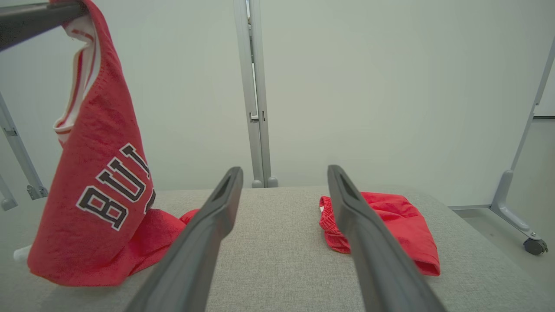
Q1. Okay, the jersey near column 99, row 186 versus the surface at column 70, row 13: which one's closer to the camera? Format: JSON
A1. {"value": "surface at column 70, row 13"}

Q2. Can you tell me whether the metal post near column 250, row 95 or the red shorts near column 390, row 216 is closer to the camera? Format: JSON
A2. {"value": "red shorts"}

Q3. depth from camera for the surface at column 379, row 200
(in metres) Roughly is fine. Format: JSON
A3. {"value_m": 0.36}

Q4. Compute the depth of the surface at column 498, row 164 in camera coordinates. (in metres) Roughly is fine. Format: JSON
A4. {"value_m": 0.75}

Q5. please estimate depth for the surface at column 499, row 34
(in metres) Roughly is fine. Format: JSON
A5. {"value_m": 0.61}

